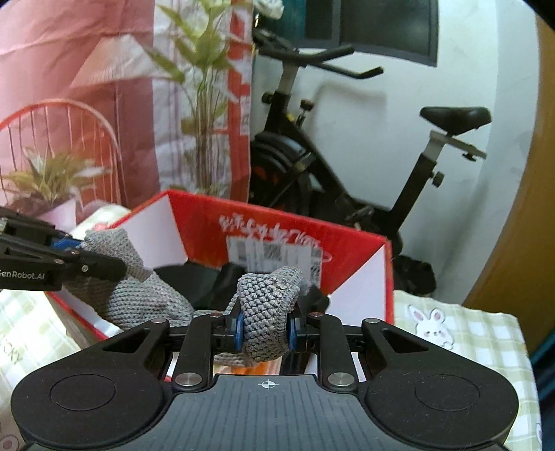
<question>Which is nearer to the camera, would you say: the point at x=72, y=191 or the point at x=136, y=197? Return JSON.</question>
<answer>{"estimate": "point at x=72, y=191"}</answer>
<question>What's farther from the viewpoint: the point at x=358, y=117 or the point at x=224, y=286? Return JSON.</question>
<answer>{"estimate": "point at x=358, y=117"}</answer>
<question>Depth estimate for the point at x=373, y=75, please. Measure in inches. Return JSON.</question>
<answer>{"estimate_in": 31.4}</answer>
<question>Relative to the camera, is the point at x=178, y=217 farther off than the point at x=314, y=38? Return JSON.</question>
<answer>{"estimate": false}</answer>
